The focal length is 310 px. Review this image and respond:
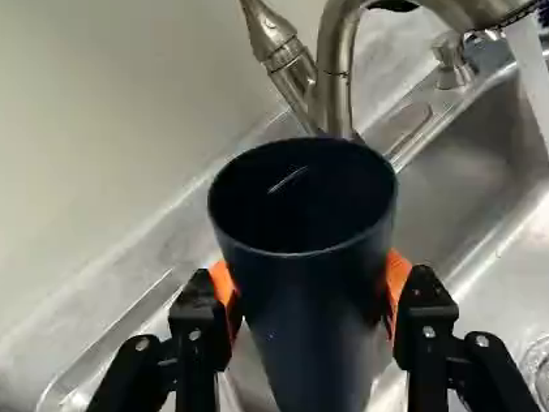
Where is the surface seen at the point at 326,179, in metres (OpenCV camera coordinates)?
(0.028, -0.014, 0.163)

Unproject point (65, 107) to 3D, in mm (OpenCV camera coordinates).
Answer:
(-216, -104, 348)

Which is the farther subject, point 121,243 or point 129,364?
point 121,243

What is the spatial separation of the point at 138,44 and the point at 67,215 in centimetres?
21.0

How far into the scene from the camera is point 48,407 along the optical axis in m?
0.399

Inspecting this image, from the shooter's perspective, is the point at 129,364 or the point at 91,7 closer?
the point at 129,364

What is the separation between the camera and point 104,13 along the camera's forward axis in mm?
327

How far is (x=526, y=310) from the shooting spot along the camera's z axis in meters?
0.357

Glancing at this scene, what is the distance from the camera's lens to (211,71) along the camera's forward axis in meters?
0.383

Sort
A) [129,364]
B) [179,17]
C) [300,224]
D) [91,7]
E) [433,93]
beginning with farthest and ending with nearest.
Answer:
[433,93], [179,17], [91,7], [300,224], [129,364]

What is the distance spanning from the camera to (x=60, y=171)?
369mm

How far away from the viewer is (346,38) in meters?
0.220

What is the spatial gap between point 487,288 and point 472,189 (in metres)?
0.136

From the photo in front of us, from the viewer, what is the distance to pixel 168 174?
1.349 ft

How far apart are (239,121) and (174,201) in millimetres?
132

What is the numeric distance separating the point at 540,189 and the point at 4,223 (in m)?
0.674

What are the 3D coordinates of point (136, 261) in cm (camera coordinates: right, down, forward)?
(-16.8, 6.7, 40.9)

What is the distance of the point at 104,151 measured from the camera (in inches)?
14.84

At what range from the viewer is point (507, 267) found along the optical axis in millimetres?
397

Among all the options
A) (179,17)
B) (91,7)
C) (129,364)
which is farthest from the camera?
(179,17)

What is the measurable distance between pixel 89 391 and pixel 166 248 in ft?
0.631

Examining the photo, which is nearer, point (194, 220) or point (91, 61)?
point (91, 61)

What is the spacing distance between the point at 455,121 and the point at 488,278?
22.0 centimetres
